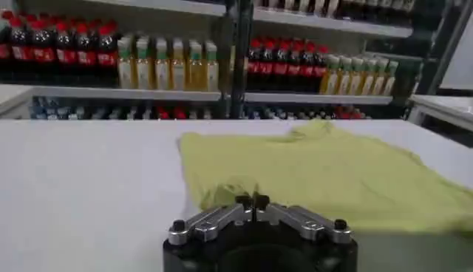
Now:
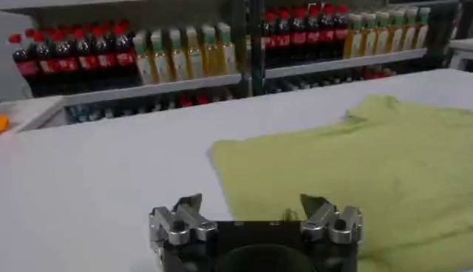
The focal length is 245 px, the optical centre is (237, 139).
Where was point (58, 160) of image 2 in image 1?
[9, 156]
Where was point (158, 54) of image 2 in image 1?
[141, 60]
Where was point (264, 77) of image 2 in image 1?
[243, 99]
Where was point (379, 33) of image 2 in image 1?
[353, 77]
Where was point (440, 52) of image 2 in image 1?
[403, 103]
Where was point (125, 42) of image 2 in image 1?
[109, 43]
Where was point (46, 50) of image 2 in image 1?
[21, 36]
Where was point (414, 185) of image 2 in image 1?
[354, 227]
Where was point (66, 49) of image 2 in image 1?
[44, 38]
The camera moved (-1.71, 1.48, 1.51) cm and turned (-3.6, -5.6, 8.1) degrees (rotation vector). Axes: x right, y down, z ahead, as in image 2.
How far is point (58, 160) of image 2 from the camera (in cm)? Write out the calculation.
Match in image 1: (9, 156)
Lens distortion: small
Without the rotation = (9, 156) rotated by (3.6, 5.6, -8.1) degrees = (54, 168)
Parallax in y = 168 − 160 = 8 px, too small to triangulate
Depth ≈ 42.2 cm
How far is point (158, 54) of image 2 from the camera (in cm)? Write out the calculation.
Match in image 1: (141, 60)
Lens distortion: small
Without the rotation = (141, 60) rotated by (3.6, 5.6, -8.1) degrees = (155, 58)
Parallax in y = 58 − 54 = 4 px, too small to triangulate
Depth ≈ 101.5 cm
